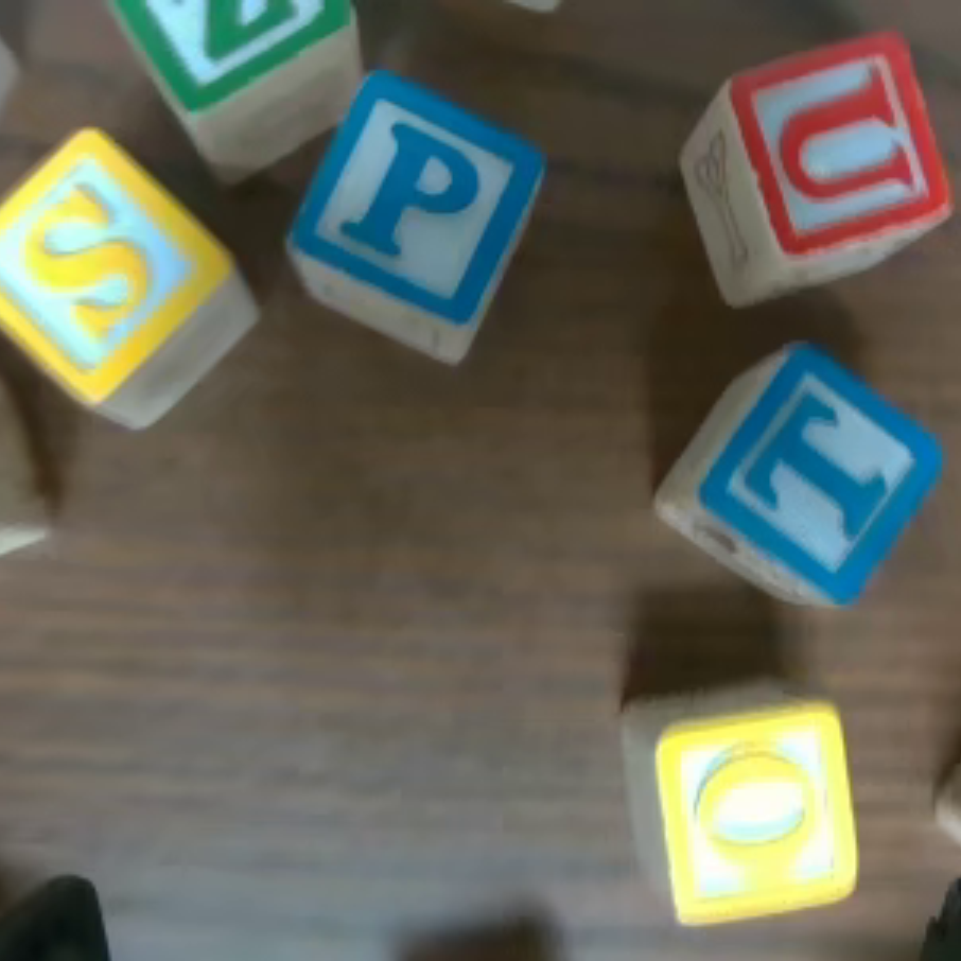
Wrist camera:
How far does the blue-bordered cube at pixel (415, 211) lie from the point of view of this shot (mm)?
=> 154 mm
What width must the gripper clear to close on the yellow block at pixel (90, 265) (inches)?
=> 1.2 in
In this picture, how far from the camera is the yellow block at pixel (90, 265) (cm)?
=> 15.0 cm
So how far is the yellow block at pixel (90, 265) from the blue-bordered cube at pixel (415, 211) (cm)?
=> 4.8 cm
